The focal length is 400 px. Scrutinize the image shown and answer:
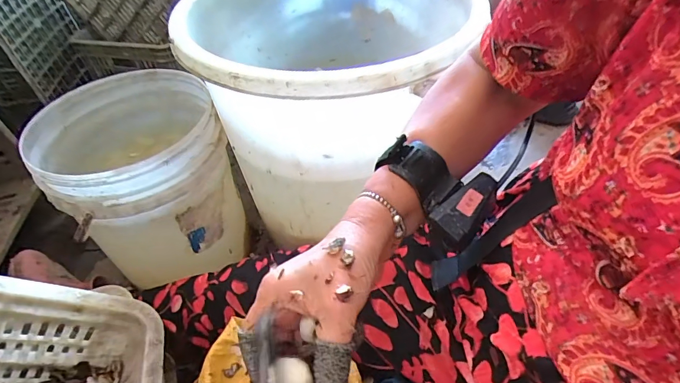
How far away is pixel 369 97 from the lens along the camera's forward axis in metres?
0.466

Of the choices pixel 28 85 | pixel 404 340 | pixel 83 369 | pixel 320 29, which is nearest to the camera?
pixel 404 340

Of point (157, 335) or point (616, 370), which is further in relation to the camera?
point (157, 335)

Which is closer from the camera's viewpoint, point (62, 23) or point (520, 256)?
point (520, 256)

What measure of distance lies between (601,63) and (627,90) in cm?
5.7

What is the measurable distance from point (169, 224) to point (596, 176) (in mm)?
613

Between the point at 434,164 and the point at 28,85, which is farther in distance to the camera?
the point at 28,85

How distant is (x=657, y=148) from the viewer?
18.3cm

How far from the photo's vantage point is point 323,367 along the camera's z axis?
25.2 cm

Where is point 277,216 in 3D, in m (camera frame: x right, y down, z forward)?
(-0.117, 0.047, 0.747)

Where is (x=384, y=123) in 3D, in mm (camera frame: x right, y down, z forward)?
(59, -90, 529)

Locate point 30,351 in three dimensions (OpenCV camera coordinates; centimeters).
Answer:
(-32.9, 17.1, 42.8)

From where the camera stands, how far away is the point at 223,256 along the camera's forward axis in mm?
791

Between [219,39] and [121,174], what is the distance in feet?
1.071

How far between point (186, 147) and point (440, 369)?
454 mm

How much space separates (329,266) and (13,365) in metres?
0.391

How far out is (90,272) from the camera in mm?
919

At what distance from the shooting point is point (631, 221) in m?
0.196

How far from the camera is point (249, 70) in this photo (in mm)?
470

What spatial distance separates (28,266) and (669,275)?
2.931ft

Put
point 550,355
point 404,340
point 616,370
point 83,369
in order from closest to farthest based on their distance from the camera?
point 616,370 → point 550,355 → point 404,340 → point 83,369

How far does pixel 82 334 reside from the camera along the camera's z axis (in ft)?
1.427

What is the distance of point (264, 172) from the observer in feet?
2.120
